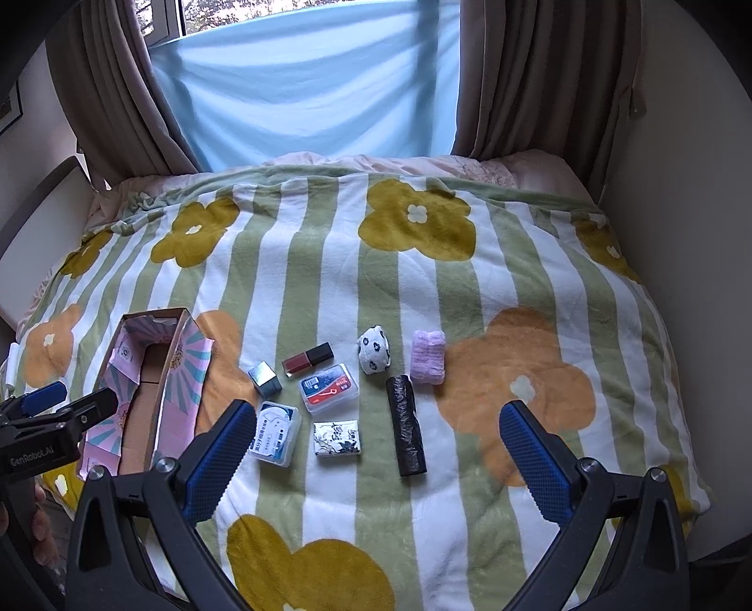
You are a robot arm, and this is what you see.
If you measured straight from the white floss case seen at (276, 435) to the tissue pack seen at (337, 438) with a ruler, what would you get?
86 mm

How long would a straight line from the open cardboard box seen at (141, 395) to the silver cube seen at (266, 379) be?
285 mm

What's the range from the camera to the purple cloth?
427 mm

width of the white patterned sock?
49 mm

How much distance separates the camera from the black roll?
382 mm

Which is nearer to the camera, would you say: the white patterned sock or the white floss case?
The white floss case

